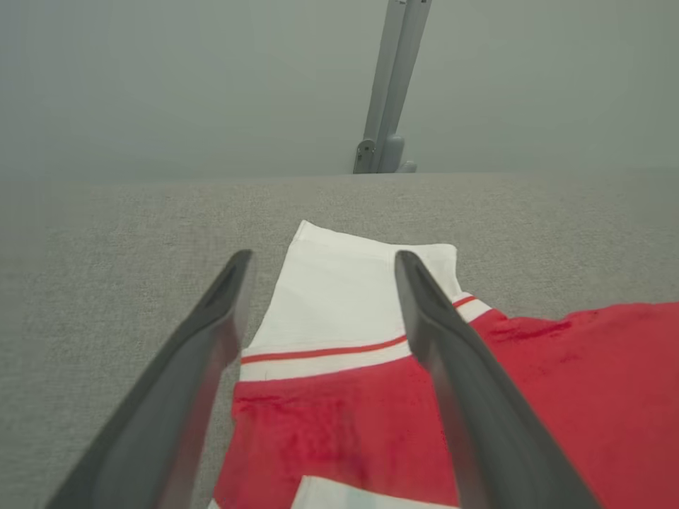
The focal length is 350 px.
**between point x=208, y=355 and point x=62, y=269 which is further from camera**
Point x=62, y=269 is deeper.

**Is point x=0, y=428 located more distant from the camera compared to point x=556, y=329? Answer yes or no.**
no

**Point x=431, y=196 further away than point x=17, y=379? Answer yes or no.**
yes

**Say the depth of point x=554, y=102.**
0.583 m, roughly.

